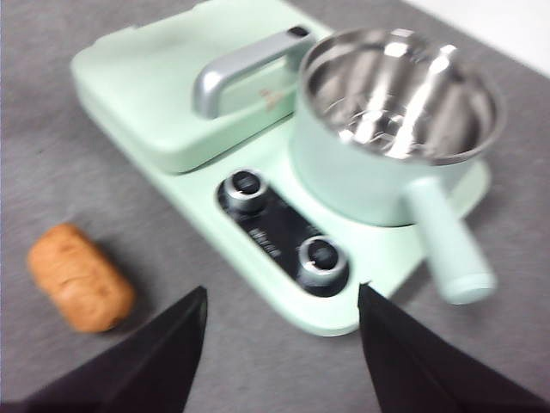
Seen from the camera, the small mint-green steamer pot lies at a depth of 36 cm.
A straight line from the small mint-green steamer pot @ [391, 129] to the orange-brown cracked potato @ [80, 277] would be 29 cm long.
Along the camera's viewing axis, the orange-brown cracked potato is 28 cm out.
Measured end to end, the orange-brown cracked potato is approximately 9 cm.
